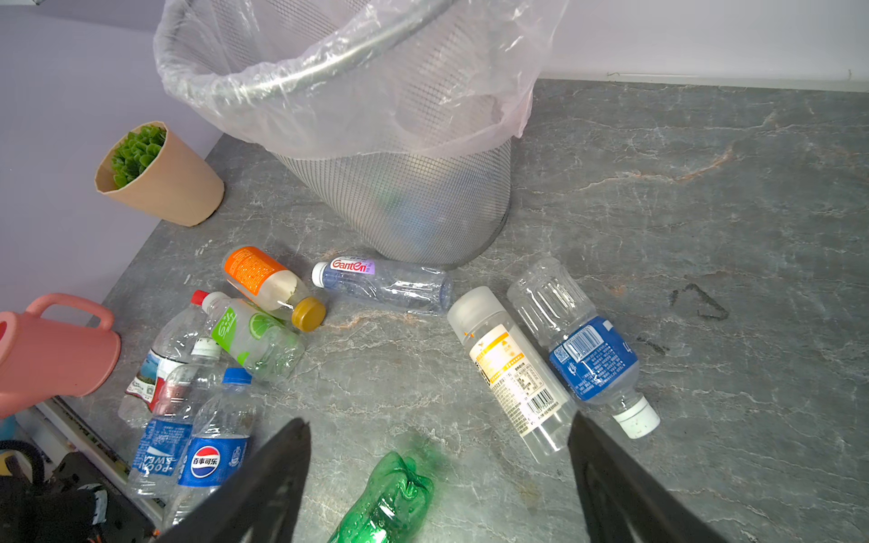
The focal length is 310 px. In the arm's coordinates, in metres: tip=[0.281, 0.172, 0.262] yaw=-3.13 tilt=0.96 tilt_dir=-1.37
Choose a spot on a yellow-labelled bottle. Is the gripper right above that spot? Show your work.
Yellow-labelled bottle: pixel (510, 367)
Going straight down, the gripper lands at: (499, 426)
Error right in the image: about 0.020 m
Error up in the image: about 0.046 m
Image right, in the arm's axes = (cos(yaw), sin(yaw)) = (cos(-3.13), sin(-3.13)) = (-1.000, -0.012)
Image up, in the arm's axes = (-sin(yaw), cos(yaw)) = (0.012, -1.000)
Move = error right * image right + error up * image up = 0.020 * (-1.000, -0.012) + 0.046 * (0.012, -1.000) = (-0.019, -0.046) m
New position = tip + move = (0.281, 0.172) + (-0.019, -0.046) = (0.262, 0.126) m
Distance to move = sqrt((-0.019)^2 + (-0.046)^2) = 0.050 m
Lined up (within 0.02 m)? 0.050 >= 0.02, so no
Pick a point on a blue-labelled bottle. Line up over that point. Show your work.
Blue-labelled bottle: pixel (587, 358)
Going straight down, the gripper lands at: (499, 426)
Error right in the image: about 0.086 m
Error up in the image: about 0.050 m
Image right, in the arm's axes = (cos(yaw), sin(yaw)) = (cos(-3.13), sin(-3.13)) = (-1.000, -0.012)
Image up, in the arm's axes = (-sin(yaw), cos(yaw)) = (0.012, -1.000)
Move = error right * image right + error up * image up = 0.086 * (-1.000, -0.012) + 0.050 * (0.012, -1.000) = (-0.085, -0.051) m
New position = tip + move = (0.281, 0.172) + (-0.085, -0.051) = (0.196, 0.121) m
Distance to move = sqrt((-0.085)^2 + (-0.051)^2) = 0.099 m
Lined up before moving (within 0.02 m)? 0.099 >= 0.02, so no
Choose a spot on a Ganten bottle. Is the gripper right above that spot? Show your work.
Ganten bottle: pixel (380, 282)
Going straight down, the gripper lands at: (499, 426)
Error right in the image: about -0.118 m
Error up in the image: about 0.142 m
Image right, in the arm's axes = (cos(yaw), sin(yaw)) = (cos(-3.13), sin(-3.13)) = (-1.000, -0.012)
Image up, in the arm's axes = (-sin(yaw), cos(yaw)) = (0.012, -1.000)
Move = error right * image right + error up * image up = -0.118 * (-1.000, -0.012) + 0.142 * (0.012, -1.000) = (0.120, -0.141) m
New position = tip + move = (0.281, 0.172) + (0.120, -0.141) = (0.401, 0.031) m
Distance to move = sqrt(0.120^2 + (-0.141)^2) = 0.185 m
Lined up (within 0.02 m)? 0.185 >= 0.02, so no
